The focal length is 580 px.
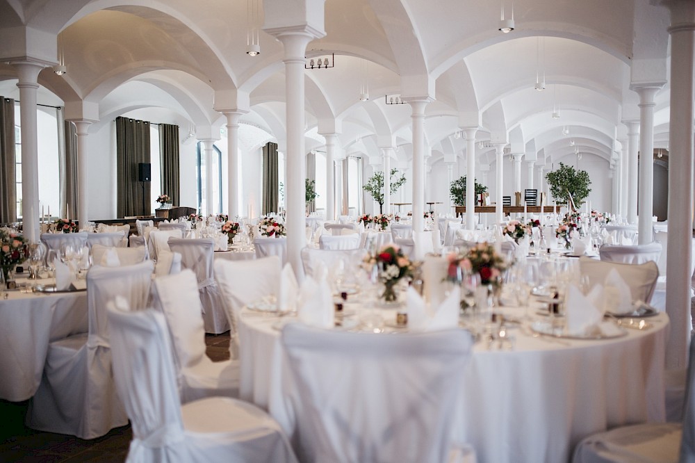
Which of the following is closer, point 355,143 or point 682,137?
point 682,137

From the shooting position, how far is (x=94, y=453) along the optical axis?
142 inches

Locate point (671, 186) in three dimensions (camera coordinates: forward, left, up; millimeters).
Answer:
(4902, -2754, 382)

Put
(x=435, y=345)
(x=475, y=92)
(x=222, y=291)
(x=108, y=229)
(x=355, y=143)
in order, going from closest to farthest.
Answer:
(x=435, y=345) < (x=222, y=291) < (x=108, y=229) < (x=475, y=92) < (x=355, y=143)

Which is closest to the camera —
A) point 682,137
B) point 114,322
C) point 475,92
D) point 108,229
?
point 114,322

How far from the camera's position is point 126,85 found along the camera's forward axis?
15516mm

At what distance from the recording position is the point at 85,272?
5215mm

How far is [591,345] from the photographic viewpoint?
2.46m

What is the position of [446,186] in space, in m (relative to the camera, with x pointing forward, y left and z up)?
(32.41, -5.57, 2.52)

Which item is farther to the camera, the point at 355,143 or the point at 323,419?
the point at 355,143

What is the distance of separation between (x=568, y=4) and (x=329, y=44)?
13.7ft

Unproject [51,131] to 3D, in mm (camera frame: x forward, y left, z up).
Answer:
(15094, 7751, 2632)

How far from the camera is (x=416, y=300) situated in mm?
2609

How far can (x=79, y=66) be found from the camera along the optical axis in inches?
468

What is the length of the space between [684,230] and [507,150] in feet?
78.9

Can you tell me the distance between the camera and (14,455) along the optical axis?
11.8 ft

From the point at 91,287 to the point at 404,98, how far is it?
7.41 m

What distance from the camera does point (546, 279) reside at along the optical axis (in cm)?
335

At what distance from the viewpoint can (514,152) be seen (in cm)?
2002

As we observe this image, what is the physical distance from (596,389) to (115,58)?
1184cm

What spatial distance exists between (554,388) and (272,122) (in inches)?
714

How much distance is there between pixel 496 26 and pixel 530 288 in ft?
23.4

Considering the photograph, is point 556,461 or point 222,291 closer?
point 556,461
